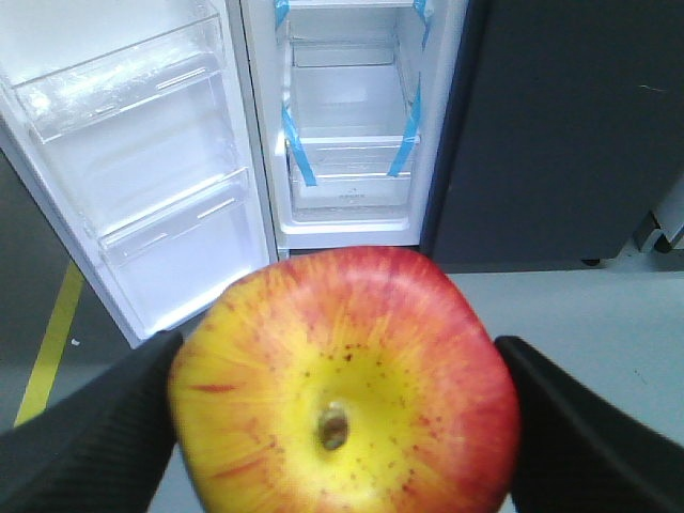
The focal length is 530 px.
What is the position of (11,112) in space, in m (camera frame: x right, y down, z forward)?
(-0.406, -0.157, 0.654)

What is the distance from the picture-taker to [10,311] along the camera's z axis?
1290mm

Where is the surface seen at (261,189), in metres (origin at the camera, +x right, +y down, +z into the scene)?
(-0.161, -0.101, 1.061)

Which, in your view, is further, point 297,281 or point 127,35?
point 127,35

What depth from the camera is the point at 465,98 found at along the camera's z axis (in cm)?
95.7

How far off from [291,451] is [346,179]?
115.4cm

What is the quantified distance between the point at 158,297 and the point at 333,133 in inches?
21.06

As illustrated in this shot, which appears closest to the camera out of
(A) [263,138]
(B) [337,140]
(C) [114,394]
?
(C) [114,394]

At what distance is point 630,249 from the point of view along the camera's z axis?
1408 millimetres

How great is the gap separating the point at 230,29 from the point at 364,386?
767 millimetres

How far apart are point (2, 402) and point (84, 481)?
1315mm

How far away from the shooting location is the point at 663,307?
1295 millimetres

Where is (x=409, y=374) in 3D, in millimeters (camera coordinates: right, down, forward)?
(13, 25, 99)

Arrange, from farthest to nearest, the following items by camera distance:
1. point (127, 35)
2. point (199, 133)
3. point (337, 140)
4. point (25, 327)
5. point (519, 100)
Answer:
point (25, 327), point (337, 140), point (519, 100), point (199, 133), point (127, 35)

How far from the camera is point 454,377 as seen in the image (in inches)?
3.87

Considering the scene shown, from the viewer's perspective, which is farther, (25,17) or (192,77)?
(192,77)

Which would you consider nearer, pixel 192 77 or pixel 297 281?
pixel 297 281

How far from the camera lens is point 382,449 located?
9.5 centimetres

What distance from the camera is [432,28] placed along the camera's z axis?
1013mm

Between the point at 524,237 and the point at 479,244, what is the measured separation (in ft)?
0.34

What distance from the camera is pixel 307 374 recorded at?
9.7 centimetres

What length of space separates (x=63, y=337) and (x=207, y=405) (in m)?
1.32

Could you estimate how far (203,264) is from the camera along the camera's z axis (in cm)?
112.5
